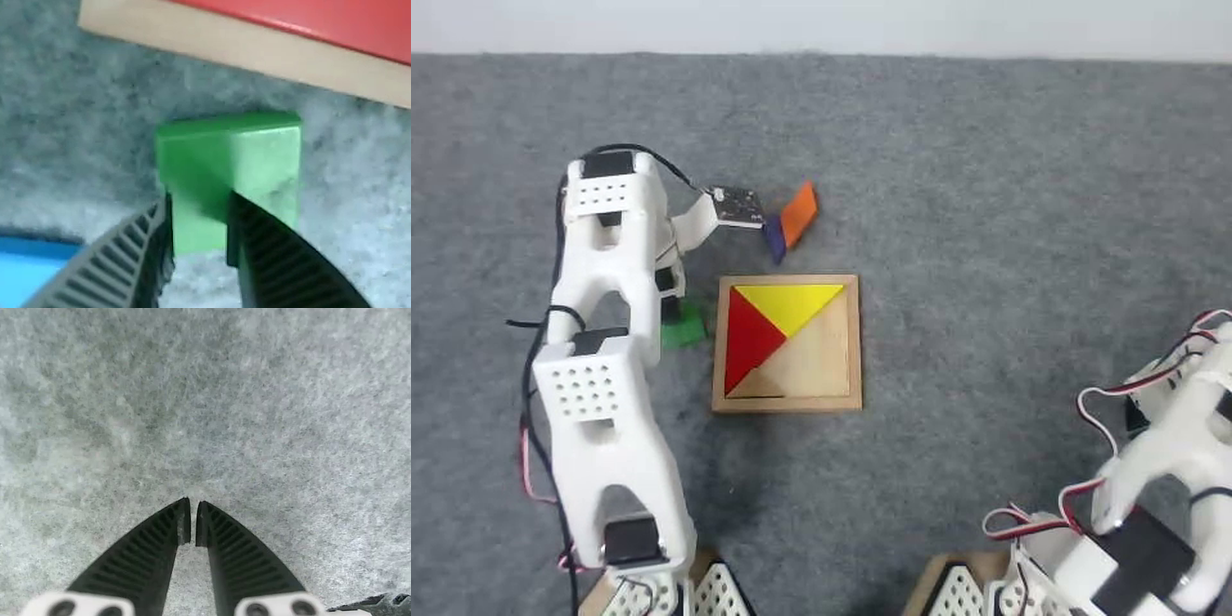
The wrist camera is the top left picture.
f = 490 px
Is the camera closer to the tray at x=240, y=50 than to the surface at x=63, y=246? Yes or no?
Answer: Yes.
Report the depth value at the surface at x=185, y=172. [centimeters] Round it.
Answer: 11 cm from the camera.
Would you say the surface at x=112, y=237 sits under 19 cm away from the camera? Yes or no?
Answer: Yes.
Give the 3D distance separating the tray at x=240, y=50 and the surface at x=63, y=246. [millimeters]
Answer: Looks like 63 mm.
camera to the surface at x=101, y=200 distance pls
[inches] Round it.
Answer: Maybe 5 in.
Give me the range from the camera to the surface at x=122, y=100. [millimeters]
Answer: That's 107 mm.
